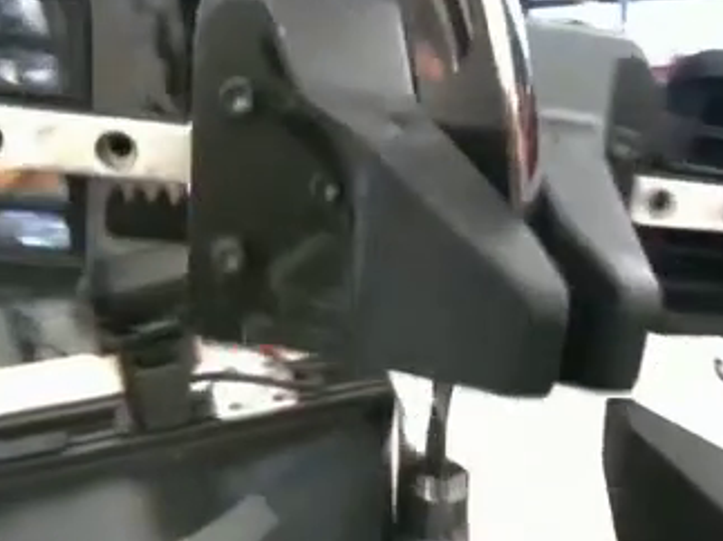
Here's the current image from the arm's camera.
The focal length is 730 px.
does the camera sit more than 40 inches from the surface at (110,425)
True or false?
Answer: False.
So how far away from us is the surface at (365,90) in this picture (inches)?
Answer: 4.1 inches.
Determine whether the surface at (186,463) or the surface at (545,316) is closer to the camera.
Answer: The surface at (545,316).
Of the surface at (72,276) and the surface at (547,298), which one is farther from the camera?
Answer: The surface at (72,276).
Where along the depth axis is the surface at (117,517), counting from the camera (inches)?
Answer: 17.4 inches.
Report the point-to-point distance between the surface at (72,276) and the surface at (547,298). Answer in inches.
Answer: 4.1 inches.
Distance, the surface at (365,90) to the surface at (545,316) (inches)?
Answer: 2.0 inches.
